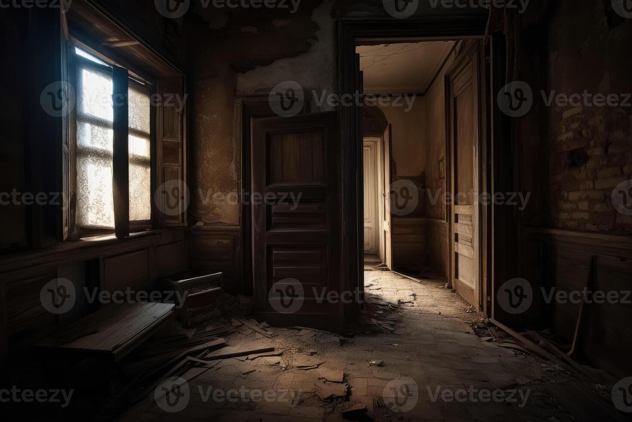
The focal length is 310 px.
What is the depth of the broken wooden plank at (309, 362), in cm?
260.7
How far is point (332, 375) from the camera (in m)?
2.39
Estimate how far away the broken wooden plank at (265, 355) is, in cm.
270.5
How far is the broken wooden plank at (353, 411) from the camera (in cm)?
192.1
